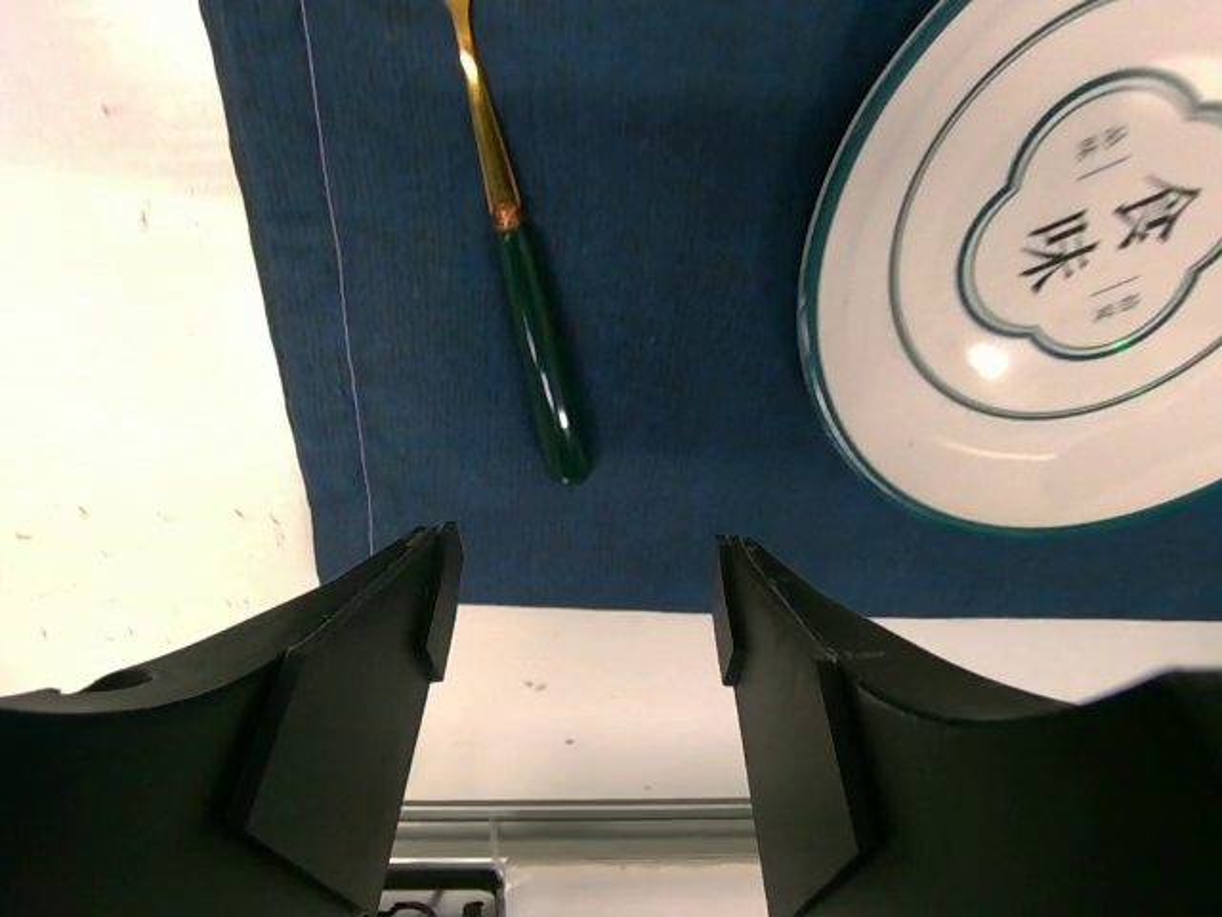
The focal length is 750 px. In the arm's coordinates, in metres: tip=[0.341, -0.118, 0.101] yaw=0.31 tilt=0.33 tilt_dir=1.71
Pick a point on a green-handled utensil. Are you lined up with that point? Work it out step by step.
Green-handled utensil: at (558, 415)
Spot straight below the gripper: (576, 370)
Gap right in the image ≈ -0.005 m
Gap up in the image ≈ -0.013 m
Image right, in the arm's axes = (cos(yaw), sin(yaw)) = (cos(0.31), sin(0.31)) = (0.952, 0.305)
Image up, in the arm's axes = (-sin(yaw), cos(yaw)) = (-0.305, 0.952)
Move = gap right × image right + gap up × image up = -0.005 × (0.952, 0.305) + (-0.013) × (-0.305, 0.952) = (-0.001, -0.014) m
Goal = tip + move = (0.341, -0.118) + (-0.001, -0.014) = (0.340, -0.132) m
Distance to move = √((-0.001)² + (-0.014)²) = 0.014 m
Lined up (within 0.02 m)? 0.014 < 0.02, so yes
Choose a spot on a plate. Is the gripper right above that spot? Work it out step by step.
Plate: at (1012, 295)
Spot straight below the gripper: (576, 370)
Gap right in the image ≈ 0.124 m
Gap up in the image ≈ 0.023 m
Image right, in the arm's axes = (cos(yaw), sin(yaw)) = (cos(0.31), sin(0.31)) = (0.952, 0.305)
Image up, in the arm's axes = (-sin(yaw), cos(yaw)) = (-0.305, 0.952)
Move = gap right × image right + gap up × image up = 0.124 × (0.952, 0.305) + 0.023 × (-0.305, 0.952) = (0.111, 0.060) m
Goal = tip + move = (0.341, -0.118) + (0.111, 0.060) = (0.452, -0.058) m
Distance to move = √(0.111² + 0.060²) = 0.126 m
Lined up (within 0.02 m)? 0.126 ≥ 0.02, so no
